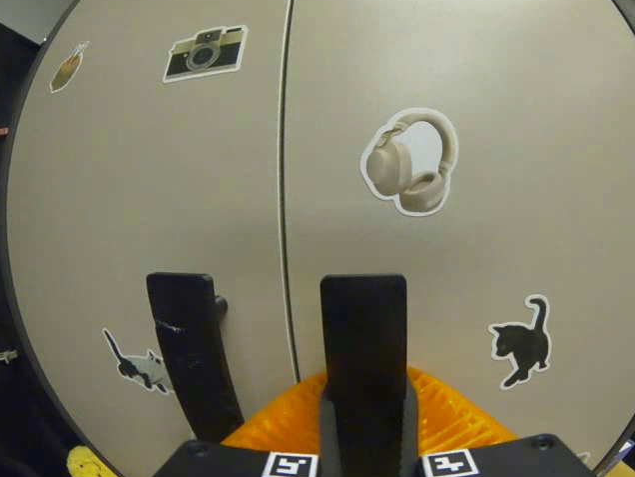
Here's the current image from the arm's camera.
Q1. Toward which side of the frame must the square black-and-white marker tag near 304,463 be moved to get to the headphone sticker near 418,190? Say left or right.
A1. right

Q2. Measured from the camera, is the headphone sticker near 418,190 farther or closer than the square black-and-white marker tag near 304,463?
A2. farther

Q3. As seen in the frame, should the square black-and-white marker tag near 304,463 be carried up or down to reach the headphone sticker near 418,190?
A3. up

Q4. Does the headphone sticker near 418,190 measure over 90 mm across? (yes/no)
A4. No

